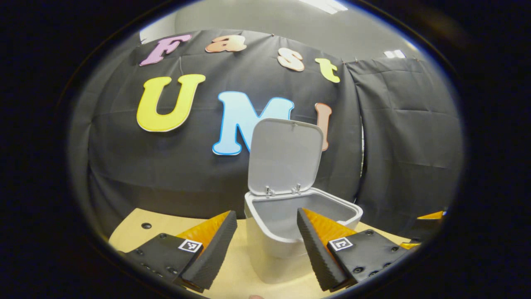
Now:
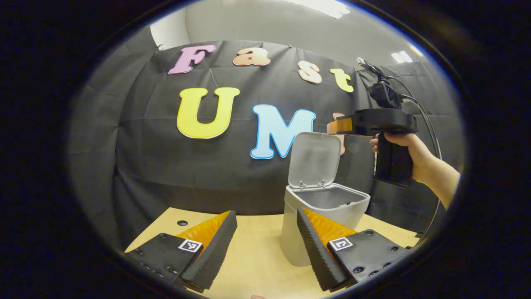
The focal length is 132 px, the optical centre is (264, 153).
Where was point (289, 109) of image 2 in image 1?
[263, 97]
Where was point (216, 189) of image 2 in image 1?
[177, 190]
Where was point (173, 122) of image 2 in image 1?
[134, 115]
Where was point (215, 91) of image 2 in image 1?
[179, 79]
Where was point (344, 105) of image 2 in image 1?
[329, 96]
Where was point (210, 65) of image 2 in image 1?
[181, 53]
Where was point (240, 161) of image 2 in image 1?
[202, 157]
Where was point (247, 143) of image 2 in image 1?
[210, 137]
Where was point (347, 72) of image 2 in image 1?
[333, 63]
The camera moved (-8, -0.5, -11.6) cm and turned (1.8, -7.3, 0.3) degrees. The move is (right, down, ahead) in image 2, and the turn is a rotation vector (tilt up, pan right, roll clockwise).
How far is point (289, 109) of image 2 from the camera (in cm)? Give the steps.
In image 1: (263, 97)
Lens distortion: too large to triangulate
Depth by eye ≈ 74.4 cm
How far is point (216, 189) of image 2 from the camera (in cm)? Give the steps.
In image 1: (177, 190)
Lens distortion: too large to triangulate
Depth by eye ≈ 66.1 cm
